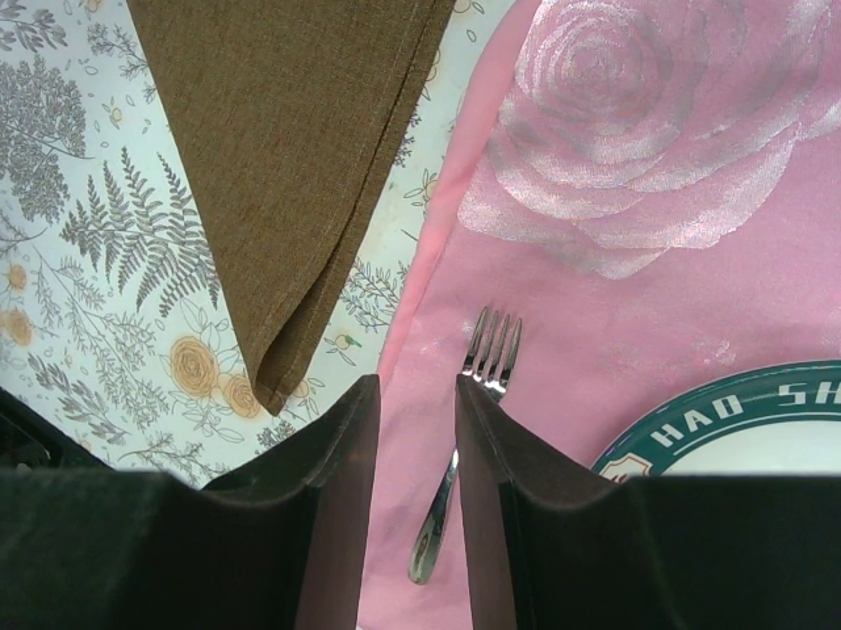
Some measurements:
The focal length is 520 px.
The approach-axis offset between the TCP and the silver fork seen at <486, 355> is 2.3 in.
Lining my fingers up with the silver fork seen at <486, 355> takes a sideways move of 1.2 in to the right.
